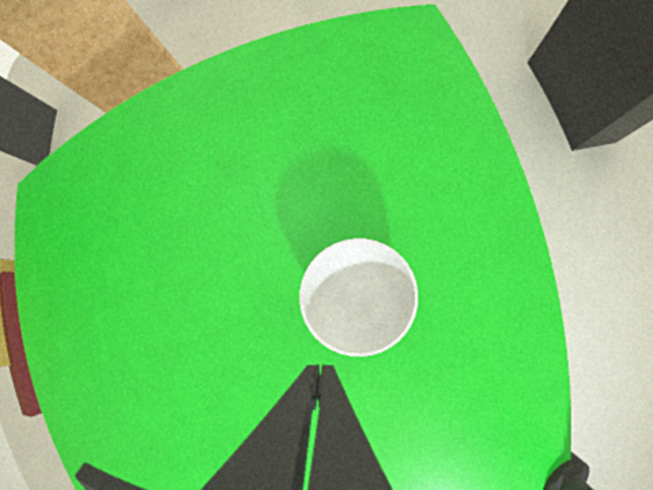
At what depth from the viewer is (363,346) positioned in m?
0.319

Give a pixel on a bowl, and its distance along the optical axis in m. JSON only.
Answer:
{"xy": [358, 297], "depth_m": 0.357}

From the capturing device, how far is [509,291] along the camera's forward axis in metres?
0.336

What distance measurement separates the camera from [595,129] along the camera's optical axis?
38.46 inches

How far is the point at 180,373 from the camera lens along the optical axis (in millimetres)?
379

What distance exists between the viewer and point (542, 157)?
4.060 feet

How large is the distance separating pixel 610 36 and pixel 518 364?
4.709ft

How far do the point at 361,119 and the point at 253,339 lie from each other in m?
0.327

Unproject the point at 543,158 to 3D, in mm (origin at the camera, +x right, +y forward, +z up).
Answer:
(1118, 1236, 452)

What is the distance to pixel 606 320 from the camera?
1.089 m

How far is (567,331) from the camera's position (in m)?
1.124

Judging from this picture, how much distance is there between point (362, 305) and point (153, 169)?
0.383 m

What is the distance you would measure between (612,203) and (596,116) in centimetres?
55.2

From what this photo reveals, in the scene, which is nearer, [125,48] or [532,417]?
[532,417]

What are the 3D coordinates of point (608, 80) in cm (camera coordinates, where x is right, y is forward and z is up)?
(123.4, 76.6, 73.4)

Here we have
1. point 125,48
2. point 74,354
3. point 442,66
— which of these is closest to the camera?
point 442,66

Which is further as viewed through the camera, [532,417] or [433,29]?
[433,29]

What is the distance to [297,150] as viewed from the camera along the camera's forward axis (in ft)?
1.287
